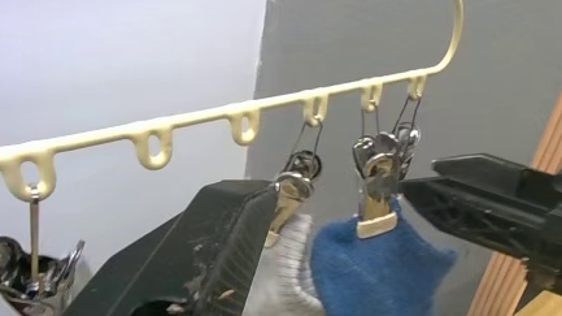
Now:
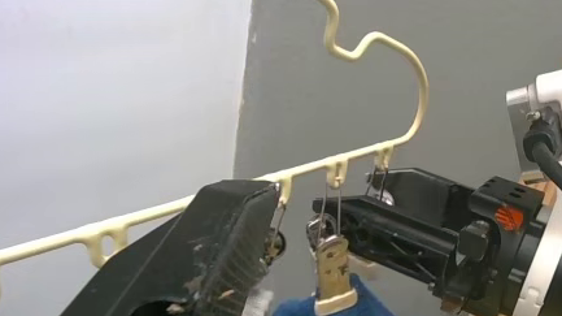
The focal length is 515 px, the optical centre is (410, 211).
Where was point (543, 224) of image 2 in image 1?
moved
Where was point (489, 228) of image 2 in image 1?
moved
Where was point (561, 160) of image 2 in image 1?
moved
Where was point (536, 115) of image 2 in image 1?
moved
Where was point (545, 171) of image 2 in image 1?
moved
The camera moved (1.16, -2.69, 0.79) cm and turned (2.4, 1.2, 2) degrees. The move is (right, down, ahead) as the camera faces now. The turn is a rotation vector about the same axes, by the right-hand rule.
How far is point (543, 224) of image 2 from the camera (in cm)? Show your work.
Same point in image 1: it moved, so can't triangulate
Depth: about 21.9 cm
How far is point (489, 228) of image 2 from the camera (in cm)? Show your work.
Same point in image 1: it moved, so can't triangulate
Depth: about 21.8 cm
